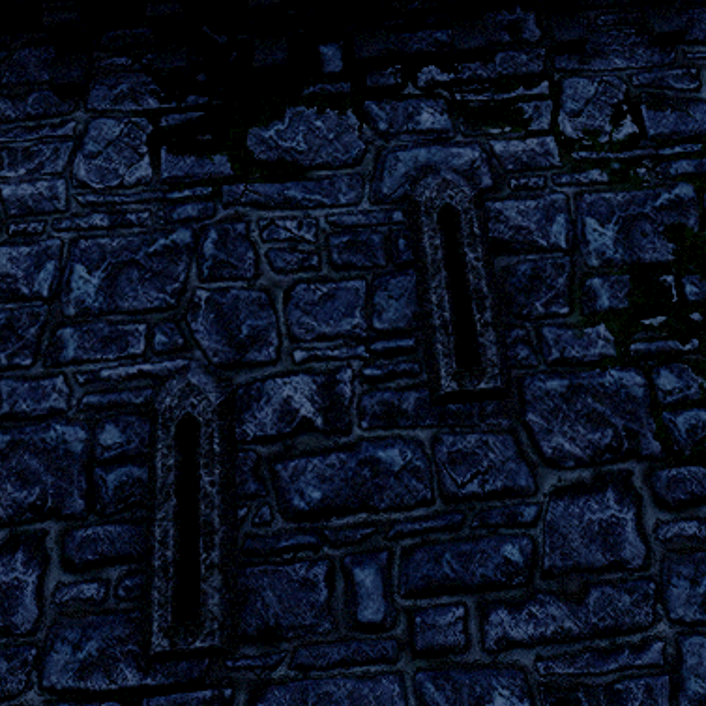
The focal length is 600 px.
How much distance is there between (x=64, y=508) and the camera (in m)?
5.17

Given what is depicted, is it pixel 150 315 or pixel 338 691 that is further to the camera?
pixel 150 315

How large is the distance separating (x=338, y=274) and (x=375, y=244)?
440 millimetres

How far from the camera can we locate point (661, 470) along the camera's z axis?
4827mm

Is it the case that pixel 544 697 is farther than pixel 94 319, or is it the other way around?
pixel 94 319

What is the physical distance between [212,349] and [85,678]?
8.41ft

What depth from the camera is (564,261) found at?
5.22 meters

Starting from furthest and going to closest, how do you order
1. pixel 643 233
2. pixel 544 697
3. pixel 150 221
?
pixel 150 221, pixel 643 233, pixel 544 697

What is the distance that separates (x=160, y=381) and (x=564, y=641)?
3.80m

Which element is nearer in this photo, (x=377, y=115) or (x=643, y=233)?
(x=643, y=233)

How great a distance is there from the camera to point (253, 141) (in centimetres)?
569

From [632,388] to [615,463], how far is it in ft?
2.10

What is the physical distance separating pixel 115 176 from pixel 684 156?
544 cm

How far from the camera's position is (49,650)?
16.3 feet

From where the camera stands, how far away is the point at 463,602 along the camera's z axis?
4784mm

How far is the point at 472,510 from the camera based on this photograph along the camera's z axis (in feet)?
16.1

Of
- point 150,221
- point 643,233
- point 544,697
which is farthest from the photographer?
point 150,221

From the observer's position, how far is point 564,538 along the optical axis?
4800mm

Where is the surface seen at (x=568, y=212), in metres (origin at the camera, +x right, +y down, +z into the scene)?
(2.00, -1.31, 5.30)

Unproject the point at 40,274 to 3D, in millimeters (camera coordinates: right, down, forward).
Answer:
(-2805, -749, 5587)

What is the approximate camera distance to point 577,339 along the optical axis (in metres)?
5.08

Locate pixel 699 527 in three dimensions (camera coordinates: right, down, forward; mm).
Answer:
(2735, 1344, 4729)

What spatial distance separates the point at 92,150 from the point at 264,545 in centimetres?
400
